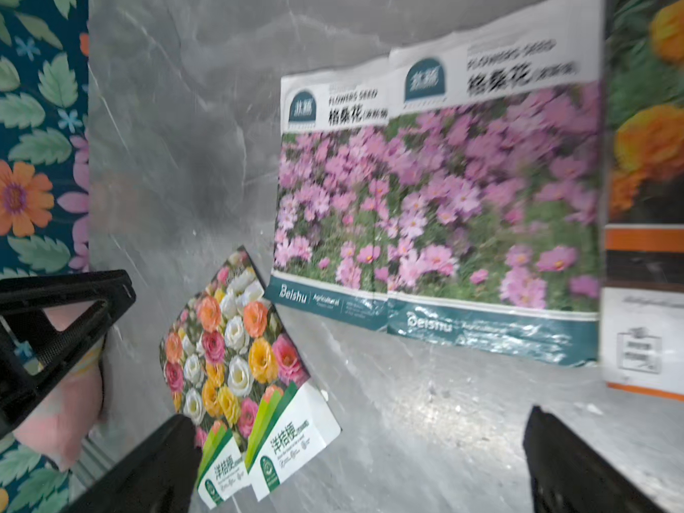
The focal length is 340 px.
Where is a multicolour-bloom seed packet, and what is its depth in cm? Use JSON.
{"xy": [237, 376], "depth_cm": 32.4}
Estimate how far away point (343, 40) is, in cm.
25.1
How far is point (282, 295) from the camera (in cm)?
28.3
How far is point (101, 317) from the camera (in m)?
0.207
